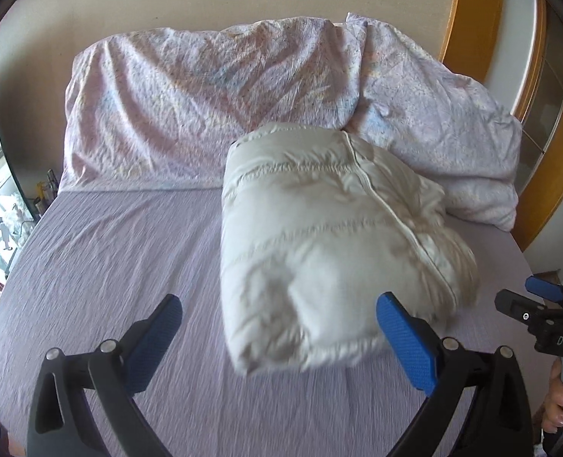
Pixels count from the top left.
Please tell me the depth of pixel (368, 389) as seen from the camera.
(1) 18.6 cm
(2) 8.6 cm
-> 1
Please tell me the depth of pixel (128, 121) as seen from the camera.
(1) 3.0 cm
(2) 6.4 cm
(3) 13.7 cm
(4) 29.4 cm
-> 4
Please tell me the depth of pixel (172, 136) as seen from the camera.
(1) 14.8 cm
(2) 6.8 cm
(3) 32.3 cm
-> 3
